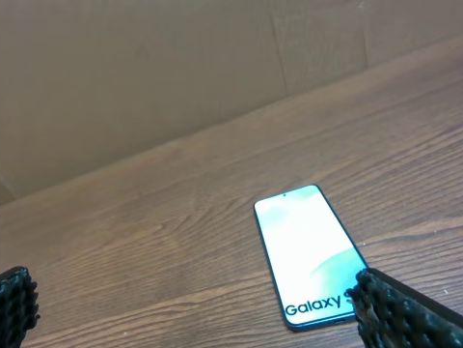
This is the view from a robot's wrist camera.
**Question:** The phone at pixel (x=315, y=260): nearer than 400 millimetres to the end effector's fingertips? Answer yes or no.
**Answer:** yes

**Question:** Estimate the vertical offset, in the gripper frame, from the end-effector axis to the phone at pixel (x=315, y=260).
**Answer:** 114 millimetres down

